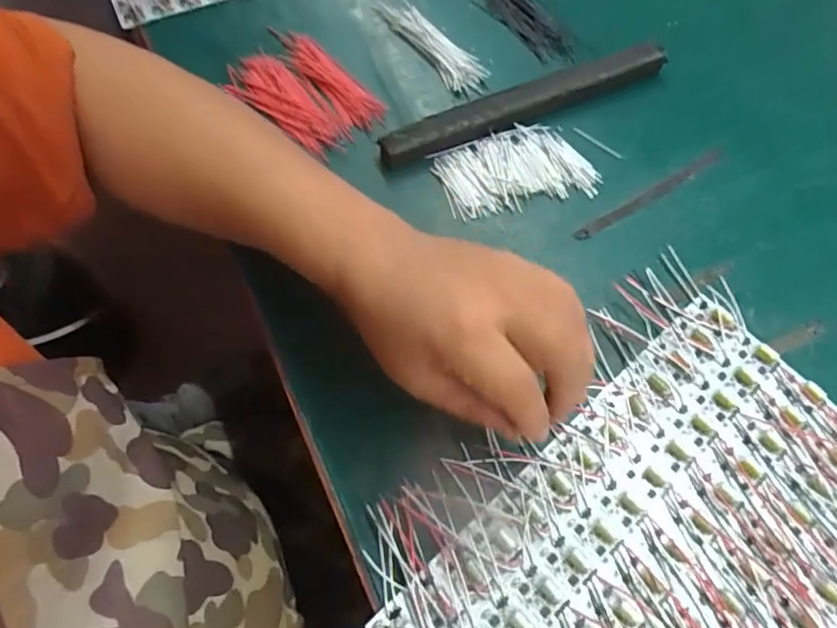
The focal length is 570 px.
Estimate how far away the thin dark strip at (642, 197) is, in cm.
40.8
